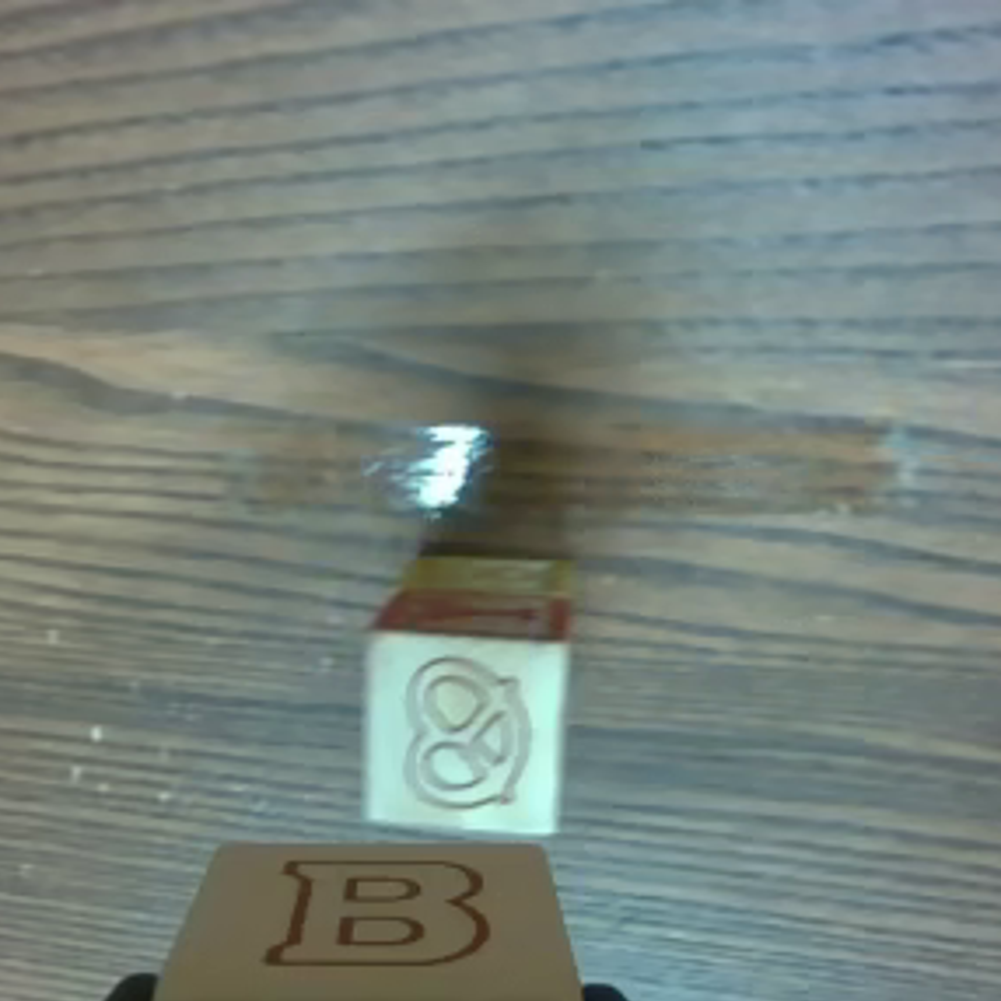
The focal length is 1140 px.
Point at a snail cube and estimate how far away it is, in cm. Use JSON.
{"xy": [474, 624], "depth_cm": 17.2}
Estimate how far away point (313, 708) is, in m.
0.237
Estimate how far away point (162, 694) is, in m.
0.242
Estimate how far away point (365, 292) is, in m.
0.215
